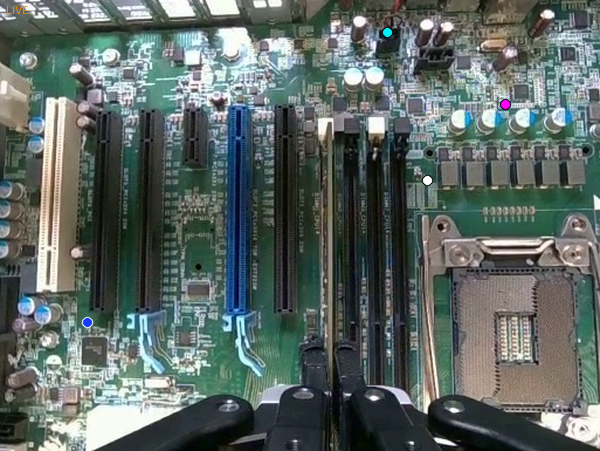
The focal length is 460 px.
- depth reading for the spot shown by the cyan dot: 194 millimeters
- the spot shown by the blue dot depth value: 205 millimeters
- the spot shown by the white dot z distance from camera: 201 millimeters
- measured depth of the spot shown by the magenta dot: 202 millimeters
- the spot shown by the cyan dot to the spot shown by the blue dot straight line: 183 millimeters
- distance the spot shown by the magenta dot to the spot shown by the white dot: 48 millimeters
